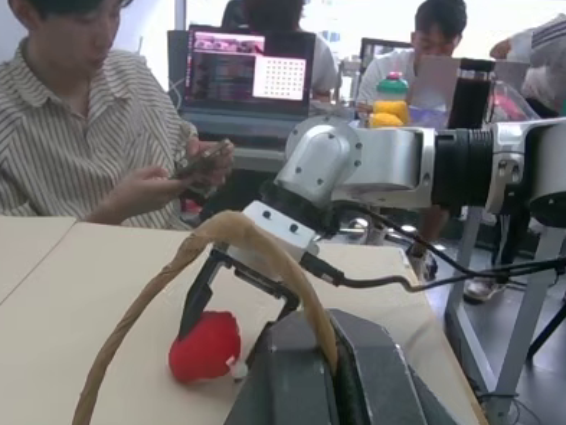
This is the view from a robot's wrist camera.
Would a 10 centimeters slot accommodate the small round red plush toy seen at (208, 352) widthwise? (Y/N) Y
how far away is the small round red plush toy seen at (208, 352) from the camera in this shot approx. 43.0 centimeters
